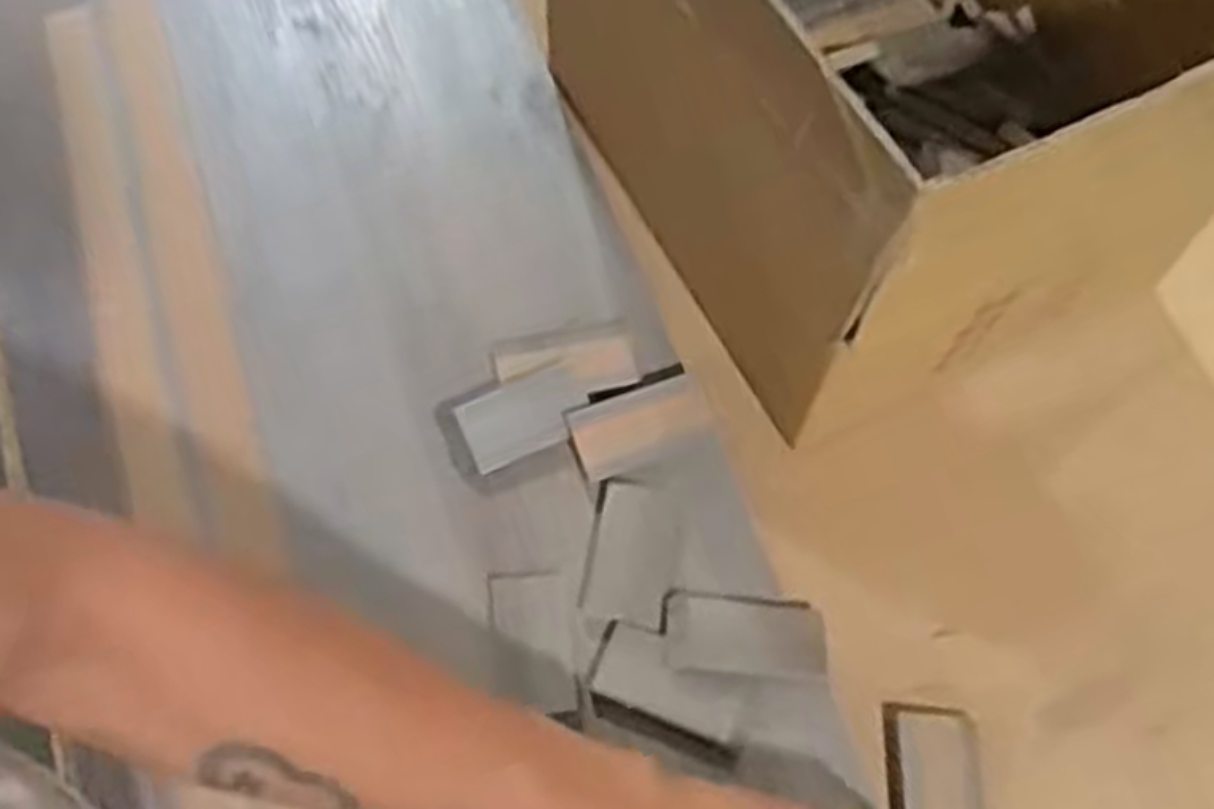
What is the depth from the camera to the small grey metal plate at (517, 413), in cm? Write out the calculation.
Edge pixels: (461, 444), (582, 386)
Physical size parallel to the image plane ≈ 7.4 cm
Size in the image = √((582 - 461)² + (444 - 386)²) = 134 px
Focal length ≈ 1210 px
Depth = focal length · physical size / size in the image = 1210 · 7.4 / 134 = 66.8 cm
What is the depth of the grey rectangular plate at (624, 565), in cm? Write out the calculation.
Edge pixels: (627, 479), (599, 634)
Physical size parallel to the image plane ≈ 8.3 cm
Size in the image = √((627 - 599)² + (634 - 479)²) = 158 px
Depth = focal length · physical size / size in the image = 1210 · 8.3 / 158 = 63.6 cm
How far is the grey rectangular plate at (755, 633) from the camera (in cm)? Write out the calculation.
Edge pixels: (663, 631), (827, 647)
Physical size parallel to the image plane ≈ 8.4 cm
Size in the image = √((827 - 663)² + (647 - 631)²) = 165 px
Depth = focal length · physical size / size in the image = 1210 · 8.4 / 165 = 61.6 cm
